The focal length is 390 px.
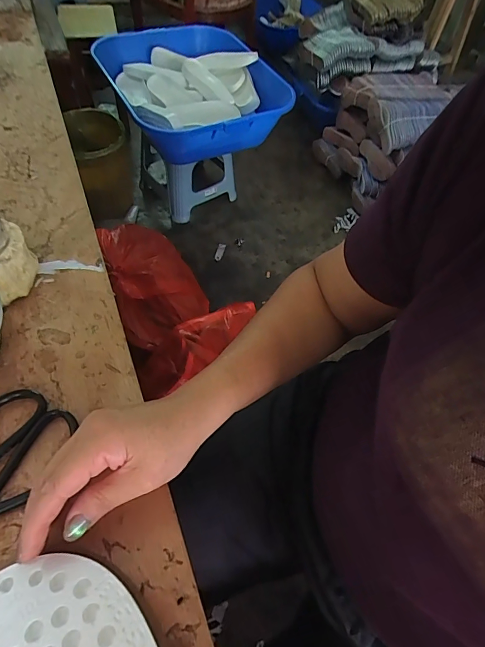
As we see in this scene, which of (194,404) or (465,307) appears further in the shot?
(194,404)

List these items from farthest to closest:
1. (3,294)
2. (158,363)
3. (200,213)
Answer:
(200,213), (158,363), (3,294)

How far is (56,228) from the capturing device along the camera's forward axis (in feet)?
1.50

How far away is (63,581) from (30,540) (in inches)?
1.41

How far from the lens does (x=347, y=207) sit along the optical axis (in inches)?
64.20

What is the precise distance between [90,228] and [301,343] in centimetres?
28.7

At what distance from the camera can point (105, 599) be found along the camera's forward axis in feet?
0.78

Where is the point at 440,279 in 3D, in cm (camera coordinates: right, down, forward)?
(11.1, -2.4, 21.5)

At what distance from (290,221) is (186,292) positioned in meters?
0.68

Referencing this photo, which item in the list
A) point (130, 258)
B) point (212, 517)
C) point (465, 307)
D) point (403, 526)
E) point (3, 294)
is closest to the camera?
point (465, 307)

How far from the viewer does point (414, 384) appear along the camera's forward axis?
22.2 cm

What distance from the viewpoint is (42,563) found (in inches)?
9.90

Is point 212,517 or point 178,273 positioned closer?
point 212,517

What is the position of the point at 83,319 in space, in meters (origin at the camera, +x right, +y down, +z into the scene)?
(-0.161, -0.004, 0.390)

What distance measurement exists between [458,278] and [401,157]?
1.45 meters

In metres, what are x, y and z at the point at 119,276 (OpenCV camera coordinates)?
(-0.324, -0.124, 1.012)

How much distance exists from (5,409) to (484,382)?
13.85 inches

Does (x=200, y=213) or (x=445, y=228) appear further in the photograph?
(x=200, y=213)

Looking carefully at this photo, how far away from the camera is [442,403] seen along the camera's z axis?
0.20 metres

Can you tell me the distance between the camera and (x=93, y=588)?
0.24 metres

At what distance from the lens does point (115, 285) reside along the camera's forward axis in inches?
39.51

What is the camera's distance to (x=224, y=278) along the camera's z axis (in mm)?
1347

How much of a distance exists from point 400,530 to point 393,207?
0.20 m
